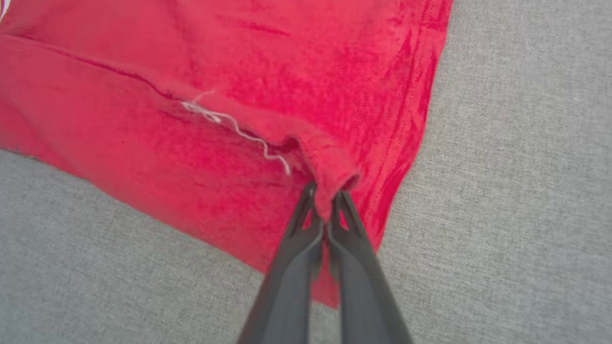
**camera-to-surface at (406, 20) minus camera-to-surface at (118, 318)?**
About 3.3 centimeters.

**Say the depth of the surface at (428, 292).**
About 14.7 centimeters.

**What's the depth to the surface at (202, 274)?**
About 17.0 centimeters.

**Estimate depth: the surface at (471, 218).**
About 15.5 centimeters.

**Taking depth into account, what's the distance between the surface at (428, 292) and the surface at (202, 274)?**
About 11.7 centimeters.

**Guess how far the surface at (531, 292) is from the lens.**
About 13.9 centimeters.

